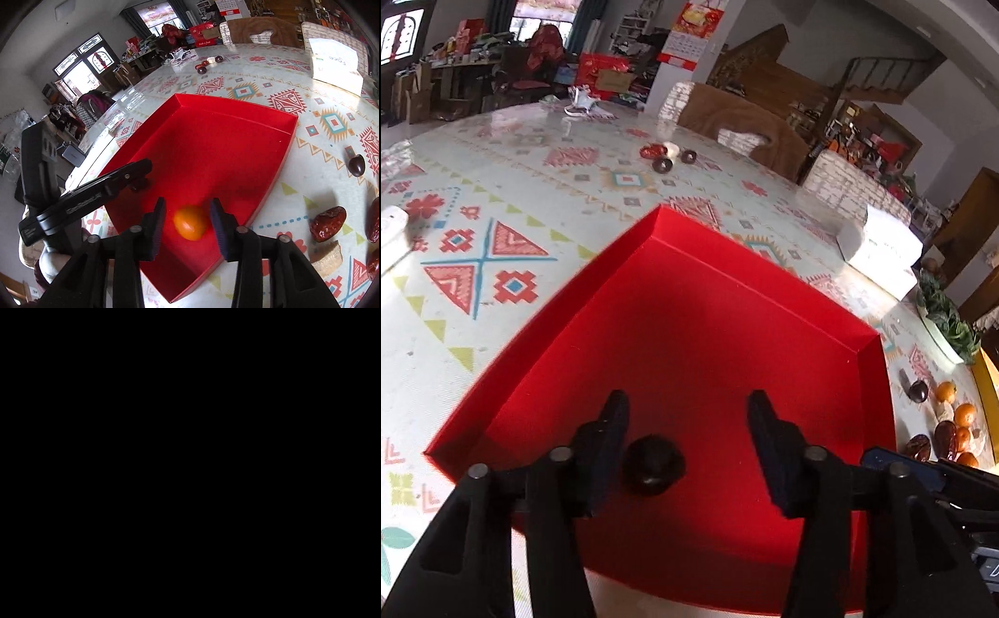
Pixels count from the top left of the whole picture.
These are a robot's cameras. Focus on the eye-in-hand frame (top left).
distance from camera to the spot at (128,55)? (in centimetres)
322.2
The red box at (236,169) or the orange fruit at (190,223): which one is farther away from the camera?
red box
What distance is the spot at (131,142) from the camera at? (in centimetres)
25.1
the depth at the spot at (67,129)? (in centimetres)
195.9
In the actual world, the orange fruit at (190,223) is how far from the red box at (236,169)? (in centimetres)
8.4
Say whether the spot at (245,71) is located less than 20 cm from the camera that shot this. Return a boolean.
false
